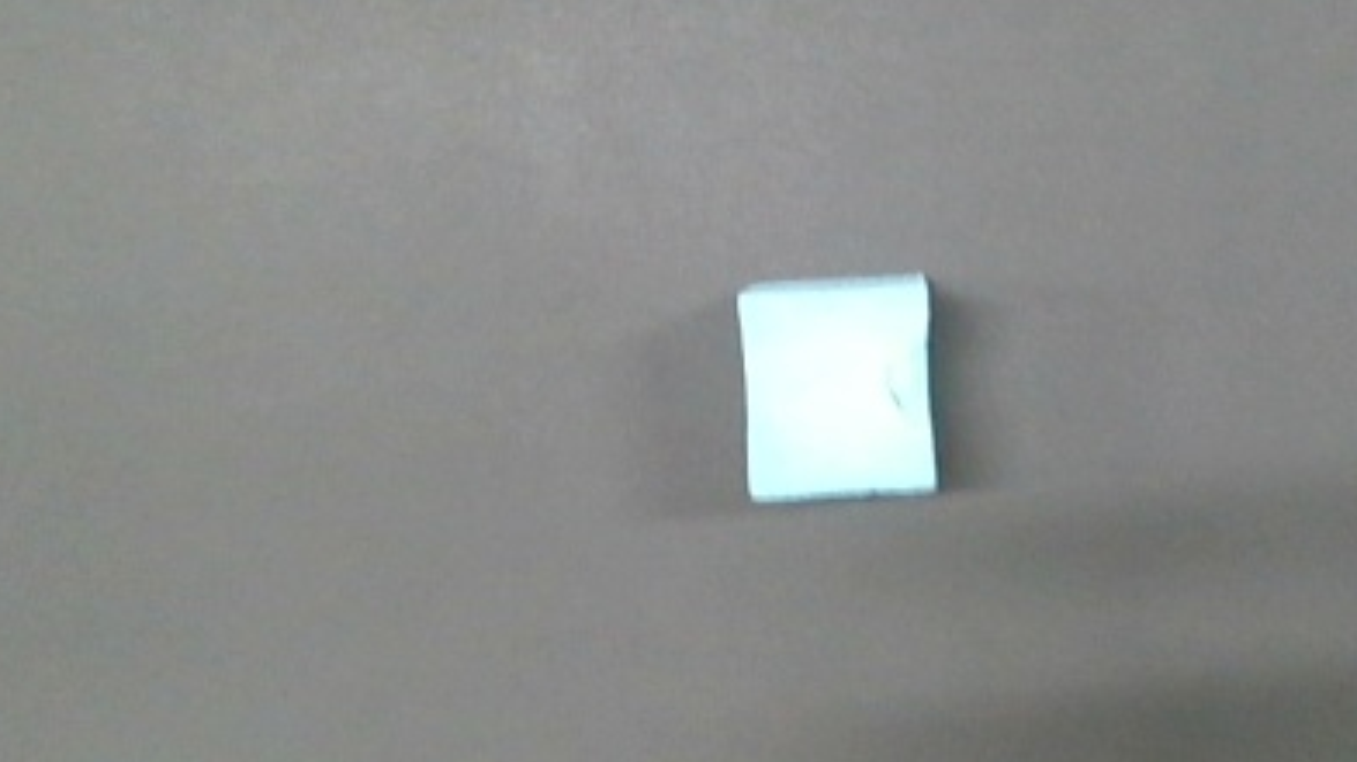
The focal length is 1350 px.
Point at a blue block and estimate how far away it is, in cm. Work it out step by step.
Position in the image: (839, 389)
Opposite edges: (834, 281), (844, 496)
Apparent size = sqrt((844 - 834)^2 + (496 - 281)^2) = 215 px
Real size: about 6.5 cm
Distance = focal length * real size / apparent size = 1350 * 6.5 / 215 = 40.8 cm
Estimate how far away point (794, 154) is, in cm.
44.0
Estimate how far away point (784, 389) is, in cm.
41.0
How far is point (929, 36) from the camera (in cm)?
43.1
